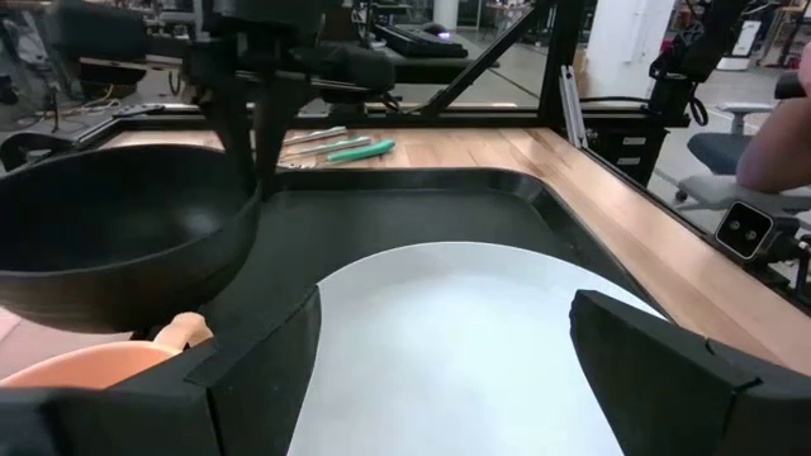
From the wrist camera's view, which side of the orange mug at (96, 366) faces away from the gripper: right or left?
left

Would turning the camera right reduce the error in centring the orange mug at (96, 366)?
no

